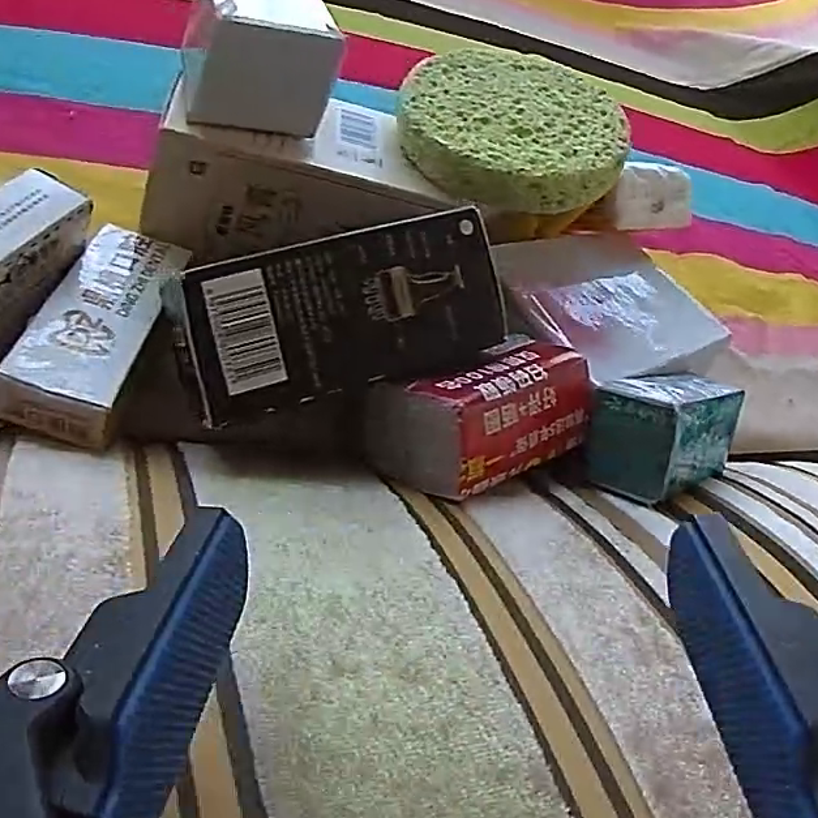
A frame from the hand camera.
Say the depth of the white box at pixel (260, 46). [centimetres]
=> 22.0 centimetres
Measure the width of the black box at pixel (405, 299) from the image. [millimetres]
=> 38 millimetres
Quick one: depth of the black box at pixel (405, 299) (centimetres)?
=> 20.8 centimetres
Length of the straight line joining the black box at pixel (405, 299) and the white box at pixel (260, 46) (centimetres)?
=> 8.6 centimetres
